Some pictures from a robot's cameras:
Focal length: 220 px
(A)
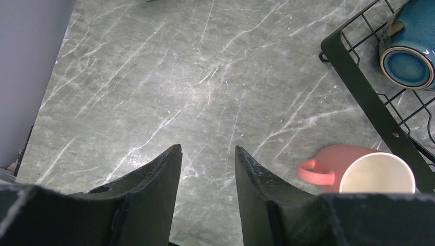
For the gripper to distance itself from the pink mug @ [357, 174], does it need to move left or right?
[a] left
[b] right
a
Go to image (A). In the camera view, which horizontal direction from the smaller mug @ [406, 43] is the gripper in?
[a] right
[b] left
b
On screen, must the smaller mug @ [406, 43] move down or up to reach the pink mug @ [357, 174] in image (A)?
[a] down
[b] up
a
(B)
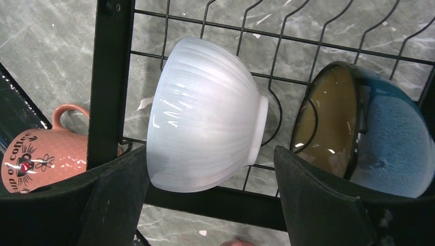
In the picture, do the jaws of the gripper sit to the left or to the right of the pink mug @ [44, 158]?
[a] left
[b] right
b
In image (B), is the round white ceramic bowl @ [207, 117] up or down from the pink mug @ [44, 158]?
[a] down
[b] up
b
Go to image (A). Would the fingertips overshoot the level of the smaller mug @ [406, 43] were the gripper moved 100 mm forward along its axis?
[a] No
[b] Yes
a
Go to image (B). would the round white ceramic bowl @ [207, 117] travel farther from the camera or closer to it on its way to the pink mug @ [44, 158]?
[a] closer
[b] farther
b
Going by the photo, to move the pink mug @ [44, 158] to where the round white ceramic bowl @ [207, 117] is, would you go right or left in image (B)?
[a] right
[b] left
a
